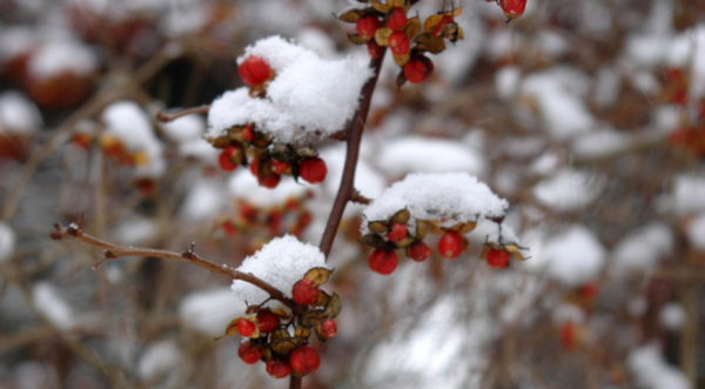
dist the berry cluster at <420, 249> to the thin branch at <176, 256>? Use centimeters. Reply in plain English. Best guess: 6.4 centimetres.
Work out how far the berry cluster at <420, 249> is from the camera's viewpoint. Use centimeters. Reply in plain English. Its depth is about 16.4 centimetres.
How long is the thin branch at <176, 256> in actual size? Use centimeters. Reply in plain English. 5.4 centimetres or so.
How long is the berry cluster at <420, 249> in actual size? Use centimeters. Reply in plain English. That's around 4.3 centimetres.
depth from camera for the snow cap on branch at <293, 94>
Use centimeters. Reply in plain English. Roughly 17.2 centimetres from the viewpoint.
